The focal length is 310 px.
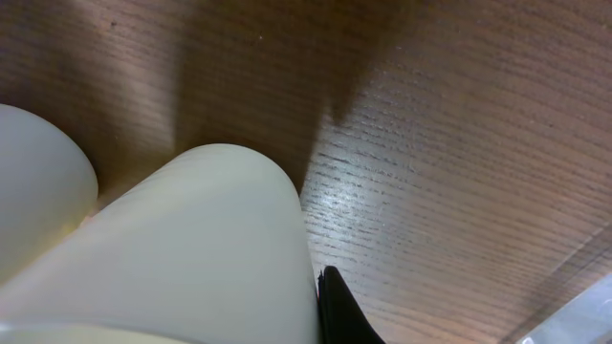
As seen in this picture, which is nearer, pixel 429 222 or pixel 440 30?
pixel 440 30

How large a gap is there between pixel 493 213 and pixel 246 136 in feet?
0.347

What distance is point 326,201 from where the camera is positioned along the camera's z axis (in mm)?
132

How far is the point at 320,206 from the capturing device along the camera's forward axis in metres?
0.134

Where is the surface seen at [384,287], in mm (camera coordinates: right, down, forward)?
(40, 59, 163)

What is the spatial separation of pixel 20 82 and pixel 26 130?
18 millimetres

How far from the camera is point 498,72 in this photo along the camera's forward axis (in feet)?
0.315

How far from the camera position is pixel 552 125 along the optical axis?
0.104m

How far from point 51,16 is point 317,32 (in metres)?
0.085

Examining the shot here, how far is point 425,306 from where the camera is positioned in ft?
0.555

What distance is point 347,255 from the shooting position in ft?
0.495

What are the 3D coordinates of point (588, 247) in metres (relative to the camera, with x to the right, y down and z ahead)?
(0.122, 0.031, 0.134)

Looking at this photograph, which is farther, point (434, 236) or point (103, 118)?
point (434, 236)

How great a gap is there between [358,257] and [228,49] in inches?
4.24

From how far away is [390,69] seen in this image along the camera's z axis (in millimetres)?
99

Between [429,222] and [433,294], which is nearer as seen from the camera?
[429,222]

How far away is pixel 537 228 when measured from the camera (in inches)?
5.16
